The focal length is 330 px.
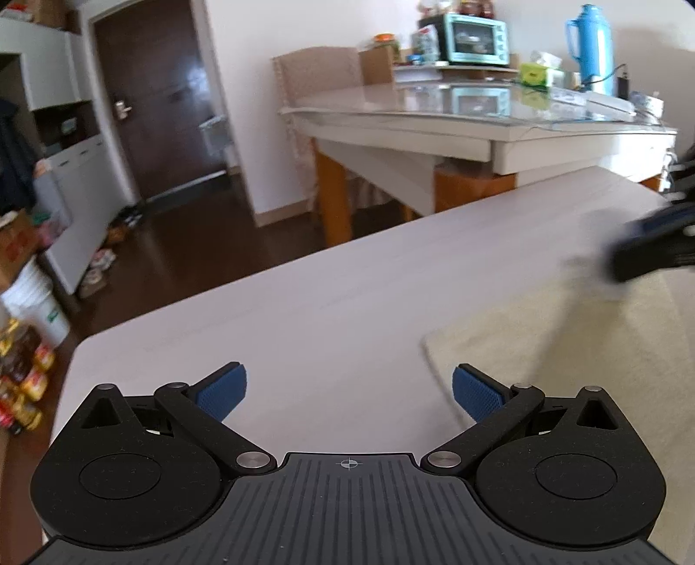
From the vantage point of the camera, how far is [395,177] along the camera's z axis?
0.519 meters

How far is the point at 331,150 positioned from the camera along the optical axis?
0.775 meters

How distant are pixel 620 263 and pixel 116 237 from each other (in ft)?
9.241

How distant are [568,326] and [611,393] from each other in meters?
0.061

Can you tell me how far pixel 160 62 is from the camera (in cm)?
216.0

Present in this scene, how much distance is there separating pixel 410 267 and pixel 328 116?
319 mm

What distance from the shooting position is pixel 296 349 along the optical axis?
0.702ft

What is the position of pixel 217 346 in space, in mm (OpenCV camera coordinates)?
(-97, 45, 225)

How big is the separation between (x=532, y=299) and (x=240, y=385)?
0.206 meters

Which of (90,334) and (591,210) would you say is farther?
(90,334)

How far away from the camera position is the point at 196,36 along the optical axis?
2.123m

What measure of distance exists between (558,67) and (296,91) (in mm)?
1141

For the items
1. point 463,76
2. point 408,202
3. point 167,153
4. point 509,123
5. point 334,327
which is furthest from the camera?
point 167,153

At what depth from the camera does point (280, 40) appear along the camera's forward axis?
1283mm

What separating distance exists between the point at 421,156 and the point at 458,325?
294 mm

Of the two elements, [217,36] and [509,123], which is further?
[217,36]

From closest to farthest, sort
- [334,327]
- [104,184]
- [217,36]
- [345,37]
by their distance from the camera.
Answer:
1. [334,327]
2. [217,36]
3. [345,37]
4. [104,184]

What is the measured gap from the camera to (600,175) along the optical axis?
39.1cm

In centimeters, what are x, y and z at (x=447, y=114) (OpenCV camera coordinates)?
(11.7, -20.2, 33.4)

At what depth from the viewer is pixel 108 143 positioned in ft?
7.398

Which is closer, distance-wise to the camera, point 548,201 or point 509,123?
point 509,123

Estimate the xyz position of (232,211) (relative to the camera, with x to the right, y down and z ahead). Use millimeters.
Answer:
(-823, -530, 2154)

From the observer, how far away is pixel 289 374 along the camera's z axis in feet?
0.649
